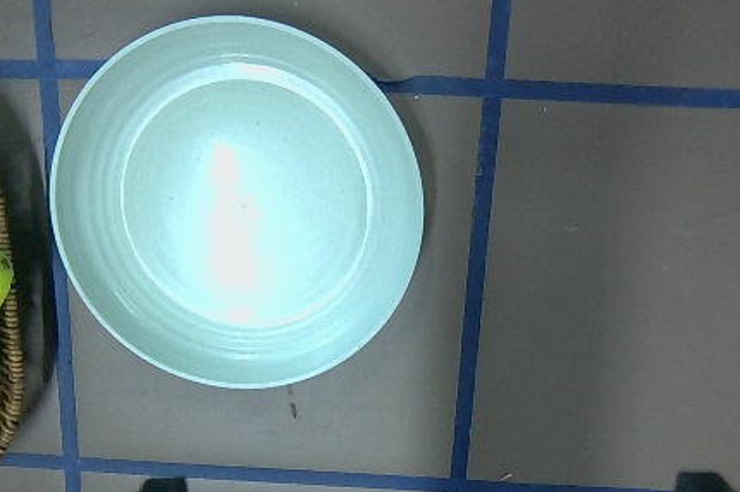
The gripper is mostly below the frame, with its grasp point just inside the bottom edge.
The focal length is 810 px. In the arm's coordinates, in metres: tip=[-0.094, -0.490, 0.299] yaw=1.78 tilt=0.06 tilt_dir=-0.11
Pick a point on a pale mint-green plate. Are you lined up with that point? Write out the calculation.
Pale mint-green plate: pixel (238, 195)
Spot straight below the gripper: (415, 231)
Error right in the picture ~ -0.096 m
Error up in the picture ~ 0.018 m
Picture right, in the arm's axes = (cos(yaw), sin(yaw)) = (cos(1.78), sin(1.78)) = (-0.208, 0.978)
Picture up, in the arm's axes = (-sin(yaw), cos(yaw)) = (-0.978, -0.208)
Move = error right * picture right + error up * picture up = -0.096 * (-0.208, 0.978) + 0.018 * (-0.978, -0.208) = (0.002, -0.098) m
New position = tip + move = (-0.094, -0.490) + (0.002, -0.098) = (-0.092, -0.588) m
Length of the move = sqrt(0.002**2 + (-0.098)**2) = 0.098 m
Lined up (within 0.02 m)? 0.098 >= 0.02, so no
